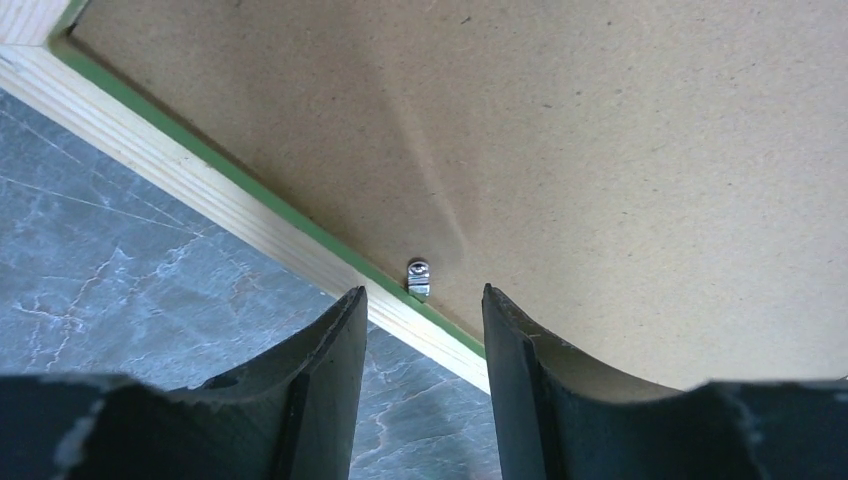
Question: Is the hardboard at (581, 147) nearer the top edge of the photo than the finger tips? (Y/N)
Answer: Y.

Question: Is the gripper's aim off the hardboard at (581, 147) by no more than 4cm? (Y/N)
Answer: N.

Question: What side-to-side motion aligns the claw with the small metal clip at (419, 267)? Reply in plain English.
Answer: The left/right gap between the gripper fingers and the small metal clip at (419, 267) measures 0.2cm to the left.

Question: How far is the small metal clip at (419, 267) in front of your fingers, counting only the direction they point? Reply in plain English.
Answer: The remaining forward travel before the fingers are even with the small metal clip at (419, 267) is 1.5cm.

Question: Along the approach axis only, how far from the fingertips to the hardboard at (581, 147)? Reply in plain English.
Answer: Moving straight along its axis, the tool tip reaches the level of the hardboard at (581, 147) after 3.1cm.

